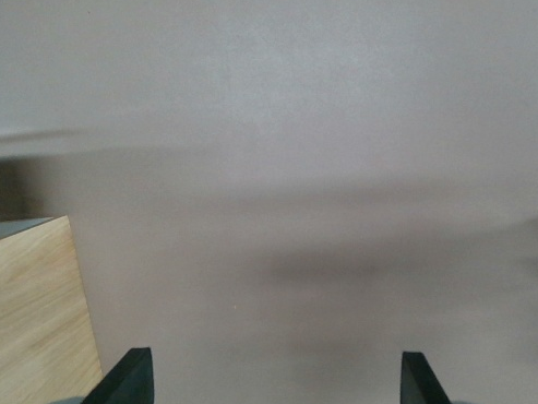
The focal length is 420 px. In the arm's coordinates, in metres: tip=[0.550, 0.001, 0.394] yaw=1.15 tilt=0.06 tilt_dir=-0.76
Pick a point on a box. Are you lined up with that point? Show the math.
Box: pixel (22, 315)
Going straight down, the gripper lands at: (303, 199)
Error right in the picture ≈ -0.313 m
Error up in the picture ≈ -0.108 m
Picture right, in the arm's axes = (cos(yaw), sin(yaw)) = (cos(1.15), sin(1.15)) = (0.408, 0.913)
Picture up, in the arm's axes = (-sin(yaw), cos(yaw)) = (-0.913, 0.408)
Move = error right * picture right + error up * picture up = -0.313 * (0.408, 0.913) + (-0.108) * (-0.913, 0.408) = (-0.029, -0.330) m
Goal = tip + move = (0.550, 0.001) + (-0.029, -0.330) = (0.521, -0.329) m
Distance to move = sqrt((-0.029)^2 + (-0.330)^2) = 0.331 m
Lined up (within 0.02 m)? 0.331 >= 0.02, so no
